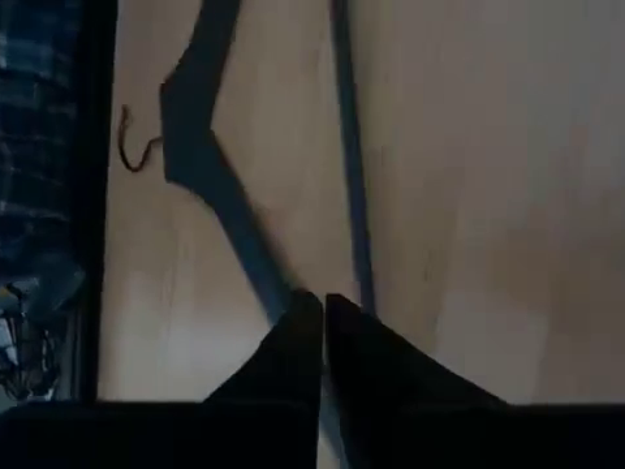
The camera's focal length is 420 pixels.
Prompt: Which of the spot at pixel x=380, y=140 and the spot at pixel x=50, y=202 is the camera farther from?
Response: spot at pixel x=50, y=202

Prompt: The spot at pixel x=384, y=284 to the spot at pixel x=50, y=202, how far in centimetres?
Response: 27.7

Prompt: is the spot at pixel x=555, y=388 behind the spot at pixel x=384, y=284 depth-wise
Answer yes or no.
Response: No

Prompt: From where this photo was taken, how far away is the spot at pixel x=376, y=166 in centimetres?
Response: 22.3

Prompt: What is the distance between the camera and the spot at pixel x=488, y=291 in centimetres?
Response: 19.5

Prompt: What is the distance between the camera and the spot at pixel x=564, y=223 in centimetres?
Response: 17.9

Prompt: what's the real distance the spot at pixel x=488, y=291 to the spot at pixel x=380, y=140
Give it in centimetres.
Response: 9.0

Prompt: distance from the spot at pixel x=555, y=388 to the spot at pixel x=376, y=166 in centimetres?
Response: 12.8

